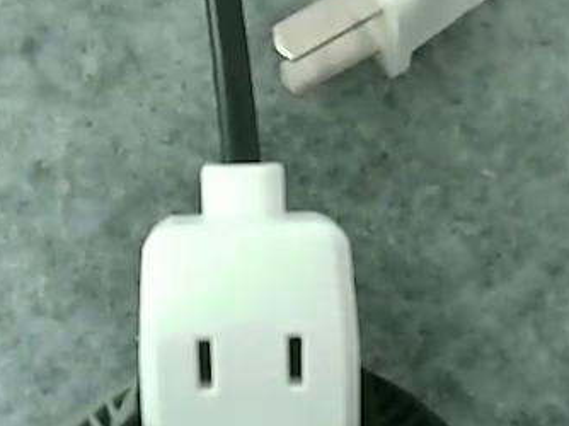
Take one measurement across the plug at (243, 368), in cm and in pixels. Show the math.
Physical size ≈ 2.6 cm
Opposite edges: (140, 368), (358, 368)
Apparent size = 358 − 140 = 218 px
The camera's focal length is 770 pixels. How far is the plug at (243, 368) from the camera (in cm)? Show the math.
Depth = focal length × physical size / apparent size = 770 × 2.6 / 218 = 9.2 cm
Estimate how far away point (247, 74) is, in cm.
9.9
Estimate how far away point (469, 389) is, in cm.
12.0
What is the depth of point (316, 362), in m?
0.091
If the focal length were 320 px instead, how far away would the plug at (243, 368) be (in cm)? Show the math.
Depth = focal length × physical size / apparent size = 320 × 2.6 / 218 = 3.8 cm
